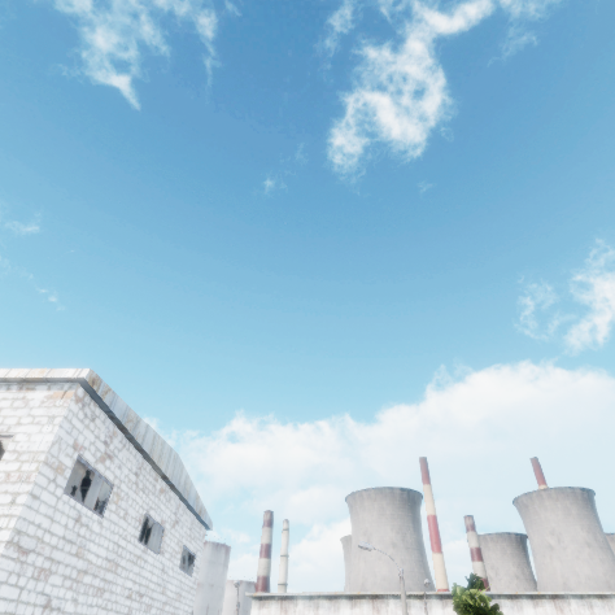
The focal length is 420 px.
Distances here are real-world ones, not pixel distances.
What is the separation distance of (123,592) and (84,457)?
21.6ft

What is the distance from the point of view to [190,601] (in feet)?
81.3

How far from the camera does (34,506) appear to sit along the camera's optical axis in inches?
452

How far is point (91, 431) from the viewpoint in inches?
549

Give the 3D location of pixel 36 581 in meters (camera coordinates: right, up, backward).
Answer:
(-6.87, -6.95, -11.76)

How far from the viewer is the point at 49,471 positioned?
12.0 meters

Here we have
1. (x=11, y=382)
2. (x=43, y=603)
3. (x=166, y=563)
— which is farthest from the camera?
(x=166, y=563)

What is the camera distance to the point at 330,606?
143ft

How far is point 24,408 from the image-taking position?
41.5 feet

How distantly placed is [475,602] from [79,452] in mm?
28822

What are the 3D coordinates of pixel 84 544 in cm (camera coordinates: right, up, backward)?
(-677, -719, -1393)

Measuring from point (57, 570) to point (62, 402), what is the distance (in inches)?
177

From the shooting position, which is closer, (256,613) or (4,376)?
(4,376)

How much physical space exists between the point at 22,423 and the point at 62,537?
344 cm

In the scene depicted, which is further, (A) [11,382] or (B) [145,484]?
(B) [145,484]

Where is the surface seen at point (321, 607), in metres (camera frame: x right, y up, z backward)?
(1.59, -29.16, -43.59)

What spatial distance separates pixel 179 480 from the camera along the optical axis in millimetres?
21504

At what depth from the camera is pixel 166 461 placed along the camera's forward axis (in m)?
19.7

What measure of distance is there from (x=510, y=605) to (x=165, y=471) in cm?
4150

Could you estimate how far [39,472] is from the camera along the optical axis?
38.0ft

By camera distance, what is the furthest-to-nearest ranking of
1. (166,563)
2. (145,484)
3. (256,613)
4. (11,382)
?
(256,613), (166,563), (145,484), (11,382)

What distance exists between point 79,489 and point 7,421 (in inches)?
446

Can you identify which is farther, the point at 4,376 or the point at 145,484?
the point at 145,484
